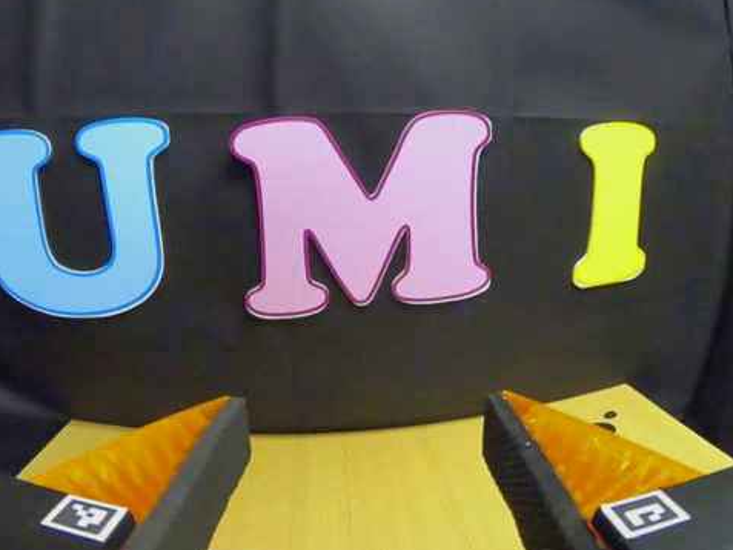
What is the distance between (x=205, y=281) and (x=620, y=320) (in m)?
0.700

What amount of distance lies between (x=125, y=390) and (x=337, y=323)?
393 mm

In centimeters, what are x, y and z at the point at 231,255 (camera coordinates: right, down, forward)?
(-18.5, -2.5, 66.7)

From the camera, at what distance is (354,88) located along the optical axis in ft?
2.036

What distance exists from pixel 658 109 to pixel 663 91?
1.67 inches

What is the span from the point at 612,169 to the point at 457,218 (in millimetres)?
286

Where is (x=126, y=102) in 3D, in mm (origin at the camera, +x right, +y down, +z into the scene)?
(-329, -249, 578)

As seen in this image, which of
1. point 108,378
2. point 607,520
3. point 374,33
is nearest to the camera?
point 607,520

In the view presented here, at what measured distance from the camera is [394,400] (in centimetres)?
81.4

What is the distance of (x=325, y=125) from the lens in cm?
62.9

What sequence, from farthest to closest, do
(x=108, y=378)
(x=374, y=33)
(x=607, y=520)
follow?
(x=108, y=378) > (x=374, y=33) > (x=607, y=520)

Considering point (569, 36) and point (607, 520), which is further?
point (569, 36)

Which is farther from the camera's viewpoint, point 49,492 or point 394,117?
point 394,117

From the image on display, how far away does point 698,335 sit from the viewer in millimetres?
877

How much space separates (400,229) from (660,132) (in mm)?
507

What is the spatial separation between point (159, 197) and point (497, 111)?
0.498 meters

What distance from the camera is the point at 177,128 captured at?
0.601 meters

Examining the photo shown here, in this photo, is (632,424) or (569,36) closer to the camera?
(569,36)

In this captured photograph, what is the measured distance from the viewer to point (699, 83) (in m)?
0.720

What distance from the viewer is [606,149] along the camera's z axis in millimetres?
706

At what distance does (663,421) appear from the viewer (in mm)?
767

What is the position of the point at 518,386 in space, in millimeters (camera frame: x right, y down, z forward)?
(263, 233, 837)

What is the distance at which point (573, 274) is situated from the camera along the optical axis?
2.505ft
